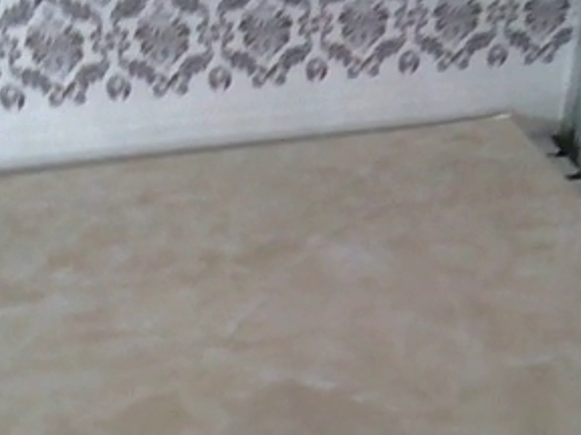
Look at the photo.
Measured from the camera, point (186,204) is 46 centimetres away.
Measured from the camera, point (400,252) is 41 centimetres away.
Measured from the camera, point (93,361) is 35 centimetres away.
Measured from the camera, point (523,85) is 54 centimetres away.
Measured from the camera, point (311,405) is 32 centimetres away.
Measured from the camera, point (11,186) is 48 centimetres away.
